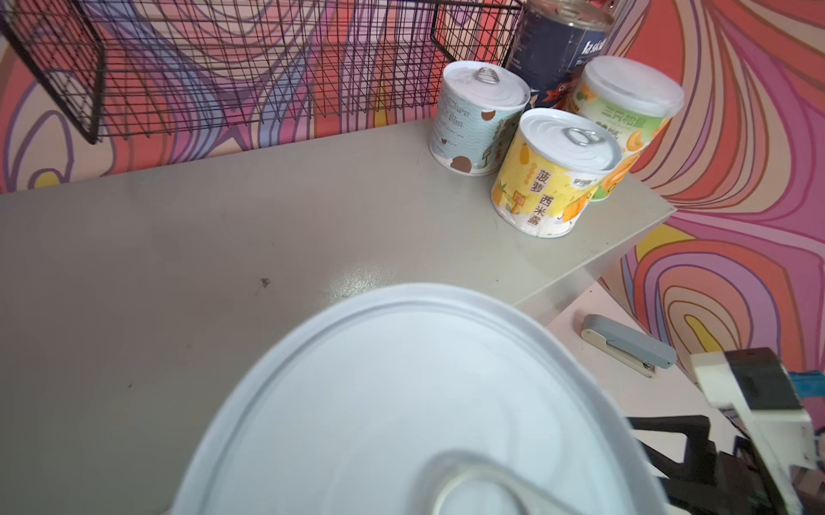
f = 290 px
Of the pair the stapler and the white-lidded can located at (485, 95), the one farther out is the stapler.
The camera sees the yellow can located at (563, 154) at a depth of 19.5 centimeters.
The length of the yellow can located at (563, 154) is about 9.5 centimeters.
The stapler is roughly 6.6 centimeters across.
